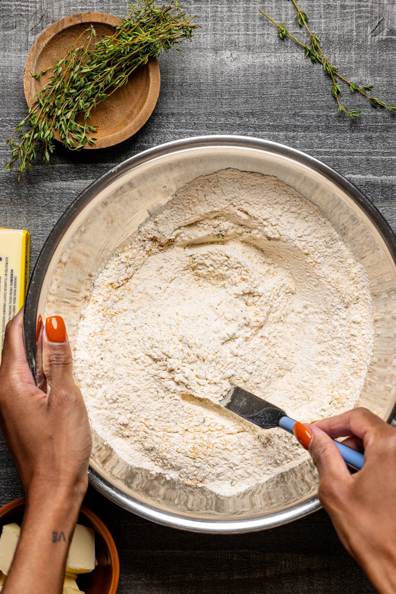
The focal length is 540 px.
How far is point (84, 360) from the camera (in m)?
0.51
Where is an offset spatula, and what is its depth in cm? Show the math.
Location: (274, 419)
Edges: (225, 396), (362, 461)
Span in pixels = √((362 - 225)² + (461 - 396)²) = 152 px
Real span ≈ 13.8 cm
Depth = focal length · real span / span in pixels = 540 · 13.8 / 152 = 49.0 cm
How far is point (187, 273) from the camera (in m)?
0.53
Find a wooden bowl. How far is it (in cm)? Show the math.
Location: (119, 103)
Edges: (44, 31), (144, 123)
Span in pixels = √((144 - 44)² + (123 - 31)²) = 136 px
Real span ≈ 13.4 cm
Depth = focal length · real span / span in pixels = 540 · 13.4 / 136 = 53.2 cm
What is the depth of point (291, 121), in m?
0.56
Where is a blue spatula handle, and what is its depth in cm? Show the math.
Location: (342, 448)
Edges: (280, 419), (363, 462)
Span in pixels = √((363 - 280)² + (462 - 419)²) = 93 px
Real span ≈ 7.1 cm
Depth = focal length · real span / span in pixels = 540 · 7.1 / 93 = 41.2 cm
